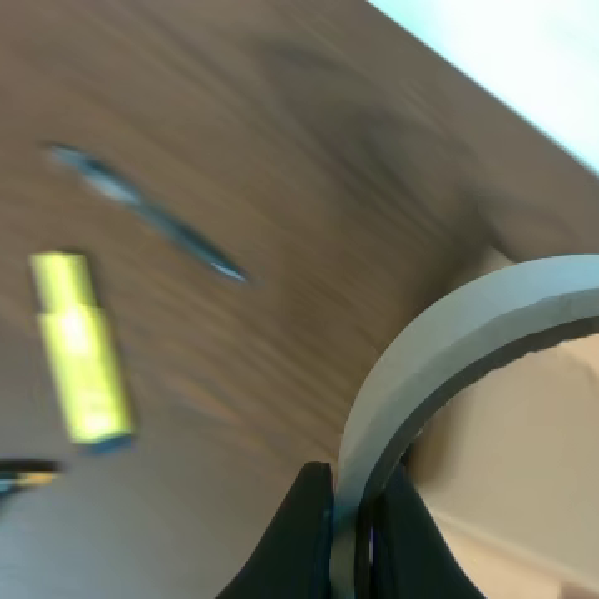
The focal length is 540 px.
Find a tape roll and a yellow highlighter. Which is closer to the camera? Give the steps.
Tape roll: pixel (553, 300), depth ~ 7.5 cm
Yellow highlighter: pixel (80, 348), depth ~ 31.2 cm
Comparison: 7.5 < 31.2
Closer: tape roll
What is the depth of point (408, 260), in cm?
40.6
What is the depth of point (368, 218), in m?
0.401
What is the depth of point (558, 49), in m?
0.423
